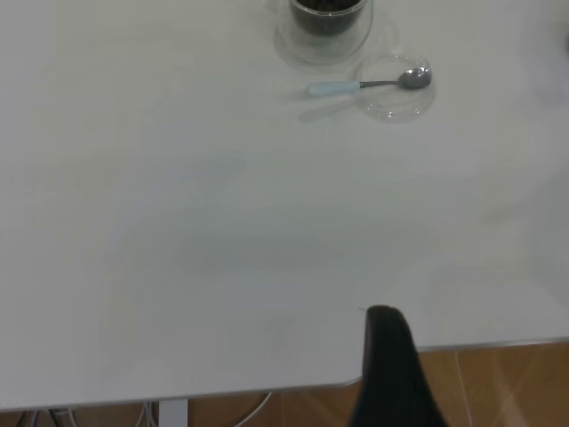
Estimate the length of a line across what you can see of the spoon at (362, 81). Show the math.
Real span ≈ 13.3 cm
Endpoints: (307, 86), (432, 77)
Span in pixels = √((432 - 307)² + (86 - 77)²) = 125 px
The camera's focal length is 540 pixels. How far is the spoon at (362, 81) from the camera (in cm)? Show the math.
Distance = focal length × real span / span in pixels = 540 × 13.3 / 125 = 57.5 cm
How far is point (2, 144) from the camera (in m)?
0.54
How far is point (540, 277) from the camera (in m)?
0.49
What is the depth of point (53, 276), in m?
0.49
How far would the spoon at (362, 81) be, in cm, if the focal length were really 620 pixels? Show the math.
Distance = focal length × real span / span in pixels = 620 × 13.3 / 125 = 66.0 cm
